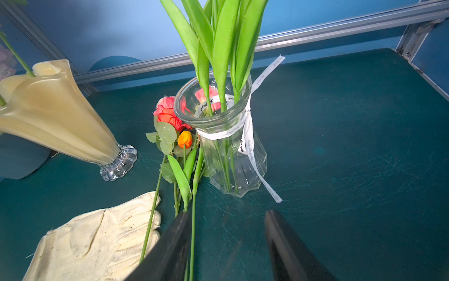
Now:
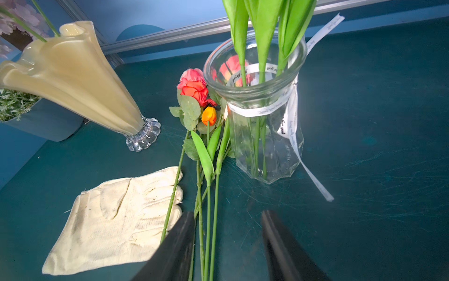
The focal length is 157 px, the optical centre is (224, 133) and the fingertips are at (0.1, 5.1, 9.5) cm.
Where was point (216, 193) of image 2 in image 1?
[193, 212]
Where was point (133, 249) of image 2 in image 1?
out of view
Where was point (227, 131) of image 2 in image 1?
[201, 153]
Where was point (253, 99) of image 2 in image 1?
[215, 125]
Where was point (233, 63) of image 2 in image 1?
[200, 95]
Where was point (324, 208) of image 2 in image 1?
[287, 213]
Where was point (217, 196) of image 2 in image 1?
[194, 215]
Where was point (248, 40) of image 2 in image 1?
[211, 77]
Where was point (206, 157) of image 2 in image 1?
[183, 179]
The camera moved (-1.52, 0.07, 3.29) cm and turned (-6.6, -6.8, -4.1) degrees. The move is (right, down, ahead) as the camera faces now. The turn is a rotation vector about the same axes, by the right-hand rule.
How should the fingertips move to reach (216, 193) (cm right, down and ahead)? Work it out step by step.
Match in image 1: (193, 212)
Lens distortion: small
Without the rotation = (193, 212) rotated by (6.6, 6.8, 4.1) degrees = (208, 188)
Disparity in x = 208 - 216 = -8 px, too small to triangulate
Estimated depth ≈ 26.5 cm
Right of the camera ≈ -1.4 cm
Down from the camera ≈ 9.4 cm
From the fingertips = (right, down, depth) - fingertips = (-1.4, 9.4, 26.5) - (0.1, 5.1, 9.5) = (-1.5, 4.3, 17.0) cm
Between the fingers? no
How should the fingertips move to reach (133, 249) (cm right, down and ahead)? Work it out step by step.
Match in image 1: out of view, so can't triangulate
Estimated depth ≈ 25.6 cm
Right of the camera ≈ -14.8 cm
Down from the camera ≈ 17.6 cm
From the fingertips = (right, down, depth) - fingertips = (-14.8, 17.6, 25.6) - (0.1, 5.1, 9.5) = (-14.9, 12.5, 16.1) cm
Between the fingers? no
